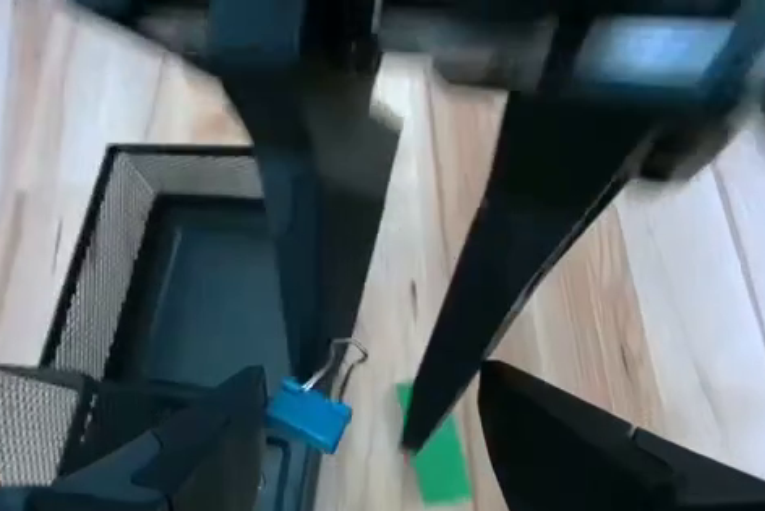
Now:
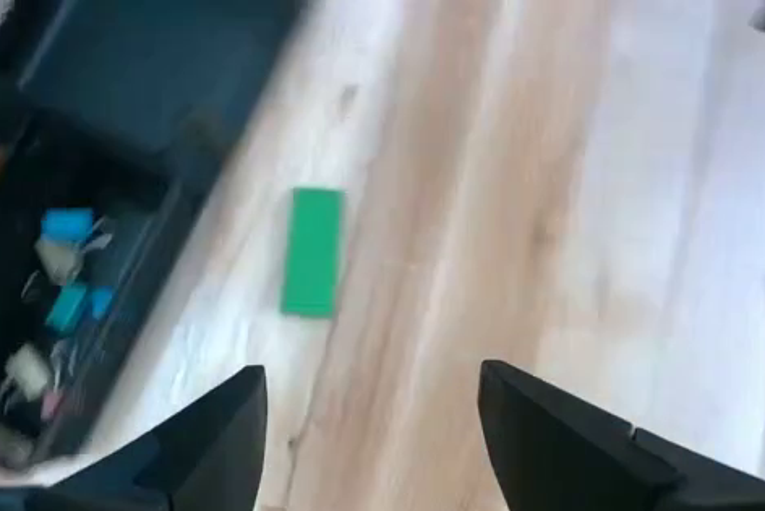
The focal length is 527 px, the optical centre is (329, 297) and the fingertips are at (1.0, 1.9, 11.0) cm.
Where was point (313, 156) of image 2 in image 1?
[402, 353]
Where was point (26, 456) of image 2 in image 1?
out of view
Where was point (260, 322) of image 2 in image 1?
out of view
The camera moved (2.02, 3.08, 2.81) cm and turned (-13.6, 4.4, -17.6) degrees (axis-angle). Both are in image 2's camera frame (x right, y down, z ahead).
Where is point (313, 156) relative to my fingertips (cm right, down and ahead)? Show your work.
In image 1: (402, 353)
Lens distortion: small
Corrected for the turn = (402, 353) rotated by (13.6, -4.4, 17.6) degrees = (360, 242)
Disparity in y = 242 - 156 = 86 px
Pixels from centre = 242 - 297 = -55 px
Depth = (focal length * move down - pixels from centre * move ahead) / disparity = (527 * 3.08 - (-55) * 2.81) / 86 = (1623.16 - (-154.55)) / 86 = 1777.71 / 86 = 20.7 cm
Right of the camera = (x - centre x) * depth / focal length = (313 - 329) * 20.7 / 527 = -0.6 cm
Down from the camera = (y - centre y) * depth / focal length = (156 - 297) * 20.7 / 527 = -5.5 cm
From the fingertips = (right, down, depth) - fingertips = (-0.6, -5.5, 20.7) - (1.0, 1.9, 11.0) = (-1.6, -7.4, 9.7) cm
Is that point where the fingertips would close? no
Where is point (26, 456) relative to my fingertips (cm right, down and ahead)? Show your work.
In image 1: out of view, so can't triangulate
Estimated depth: about 15.9 cm
Right of the camera = (x - centre x) * depth / focal length = (26 - 329) * 15.9 / 527 = -9.1 cm
Down from the camera = (y - centre y) * depth / focal length = (456 - 297) * 15.9 / 527 = 4.8 cm
From the fingertips = (right, down, depth) - fingertips = (-9.1, 4.8, 15.9) - (1.0, 1.9, 11.0) = (-10.1, 2.9, 4.9) cm
Is that point where the fingertips would close? no
